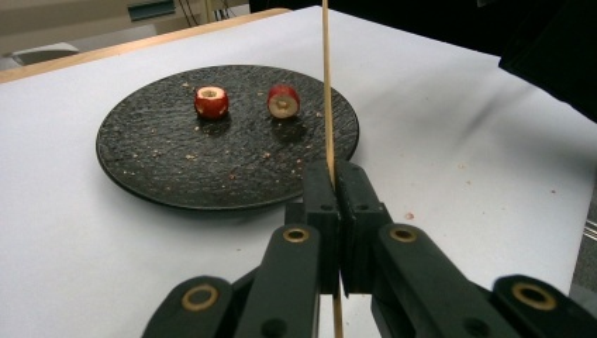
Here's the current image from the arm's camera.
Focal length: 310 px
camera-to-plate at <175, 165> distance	22cm
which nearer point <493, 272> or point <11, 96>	point <493, 272>
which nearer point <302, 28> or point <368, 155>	point <368, 155>
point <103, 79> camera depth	34cm
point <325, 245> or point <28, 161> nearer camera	point <325, 245>
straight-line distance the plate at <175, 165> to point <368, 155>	16cm
